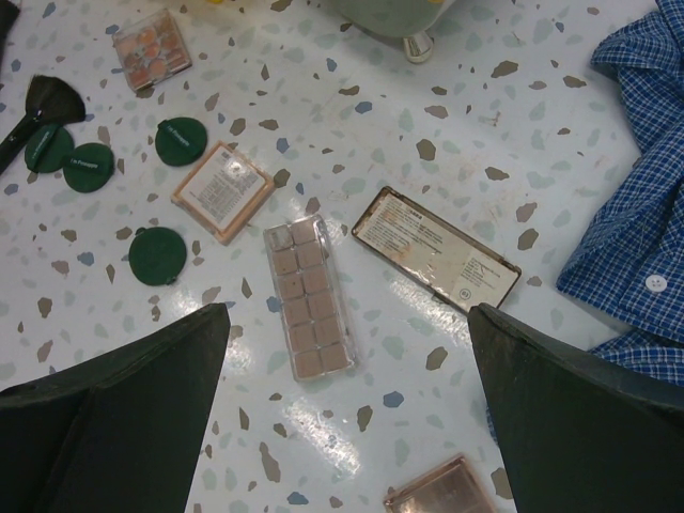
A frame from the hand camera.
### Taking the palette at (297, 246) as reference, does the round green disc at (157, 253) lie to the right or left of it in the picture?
Left.

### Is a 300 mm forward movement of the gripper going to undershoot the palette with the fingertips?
No.

